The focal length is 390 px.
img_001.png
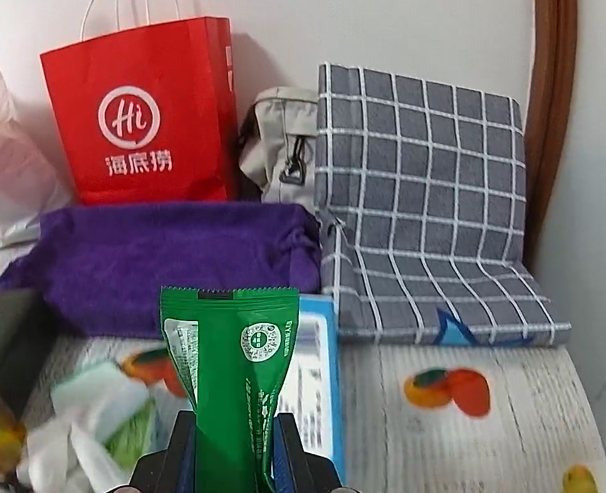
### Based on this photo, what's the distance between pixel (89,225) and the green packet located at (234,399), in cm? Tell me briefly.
Estimated: 46.2 centimeters.

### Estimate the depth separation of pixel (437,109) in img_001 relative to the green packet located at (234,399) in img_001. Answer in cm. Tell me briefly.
31.7 centimeters farther.

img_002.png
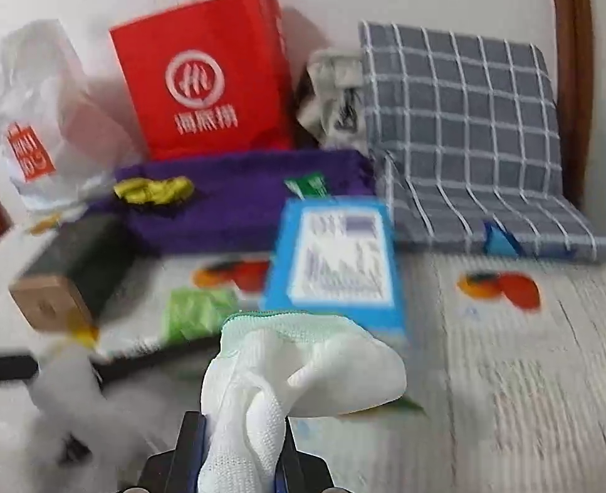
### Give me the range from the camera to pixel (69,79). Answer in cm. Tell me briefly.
Roughly 47.0 centimeters from the viewpoint.

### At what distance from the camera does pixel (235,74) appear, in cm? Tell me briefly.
Looks like 50.4 centimeters.

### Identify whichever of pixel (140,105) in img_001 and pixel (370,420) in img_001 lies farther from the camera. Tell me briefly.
pixel (140,105) in img_001

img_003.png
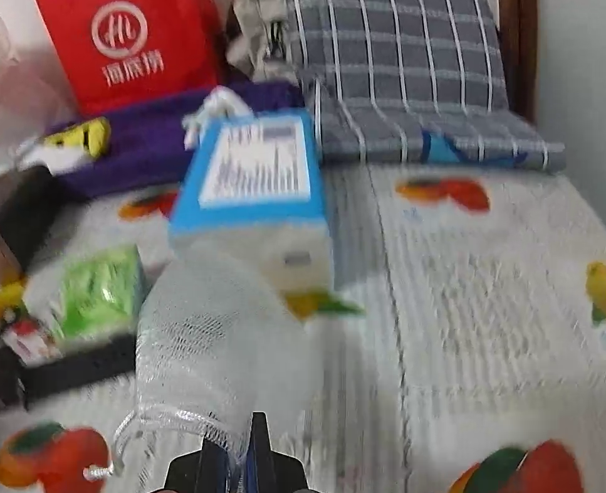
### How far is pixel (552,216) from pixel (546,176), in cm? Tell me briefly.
Looks like 7.8 centimeters.

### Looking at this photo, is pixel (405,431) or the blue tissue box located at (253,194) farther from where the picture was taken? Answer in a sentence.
The blue tissue box located at (253,194) is further away.

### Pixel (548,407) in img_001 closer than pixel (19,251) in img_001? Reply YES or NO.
YES

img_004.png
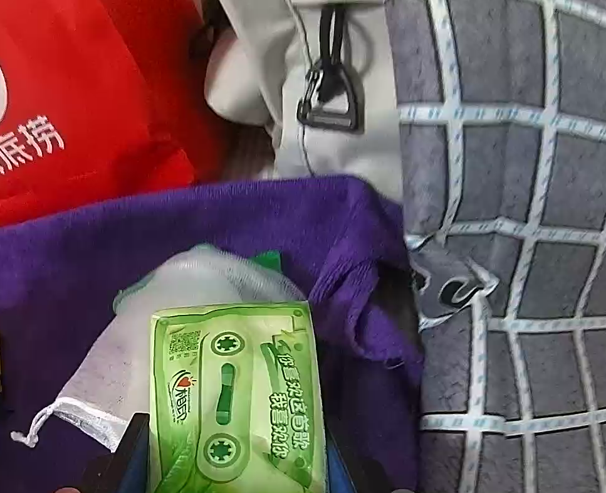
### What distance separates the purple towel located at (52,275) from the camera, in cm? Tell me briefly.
Depth: 23.0 centimeters.

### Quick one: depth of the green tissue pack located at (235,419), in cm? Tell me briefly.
Roughly 9.5 centimeters from the viewpoint.

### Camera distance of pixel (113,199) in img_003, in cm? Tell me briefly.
About 35.7 centimeters from the camera.

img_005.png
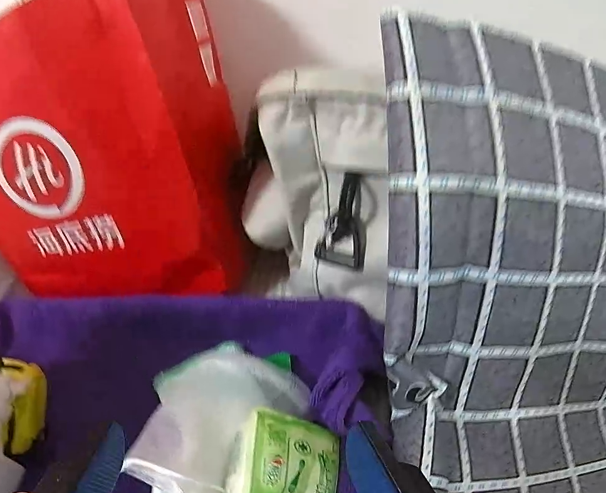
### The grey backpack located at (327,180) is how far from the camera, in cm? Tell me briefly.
24.5 centimeters, roughly.

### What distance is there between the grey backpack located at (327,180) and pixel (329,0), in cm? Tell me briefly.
Looks like 16.1 centimeters.

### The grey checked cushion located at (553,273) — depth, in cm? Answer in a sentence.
The grey checked cushion located at (553,273) sits about 17.4 centimeters away.

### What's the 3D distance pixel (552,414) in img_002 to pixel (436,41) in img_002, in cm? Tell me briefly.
About 44.1 centimeters, straight-line.

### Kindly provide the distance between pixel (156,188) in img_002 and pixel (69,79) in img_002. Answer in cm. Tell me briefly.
roughly 23.4 centimeters

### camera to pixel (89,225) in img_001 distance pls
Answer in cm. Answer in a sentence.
It's roughly 47.5 centimeters from the lens.

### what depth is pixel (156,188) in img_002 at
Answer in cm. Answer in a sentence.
It's about 49.7 centimeters away.

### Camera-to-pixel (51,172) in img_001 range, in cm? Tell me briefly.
Somewhere near 48.1 centimeters.

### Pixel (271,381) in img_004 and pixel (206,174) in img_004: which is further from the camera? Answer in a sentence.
I think pixel (206,174) in img_004.

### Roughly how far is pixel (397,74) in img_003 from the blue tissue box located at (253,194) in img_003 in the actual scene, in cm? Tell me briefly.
31.5 centimeters

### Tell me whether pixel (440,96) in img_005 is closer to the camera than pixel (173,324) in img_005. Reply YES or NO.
YES

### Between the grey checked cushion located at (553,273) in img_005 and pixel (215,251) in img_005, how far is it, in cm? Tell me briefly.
Approximately 22.2 centimeters.

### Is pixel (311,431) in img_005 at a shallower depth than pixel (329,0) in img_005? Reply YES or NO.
YES

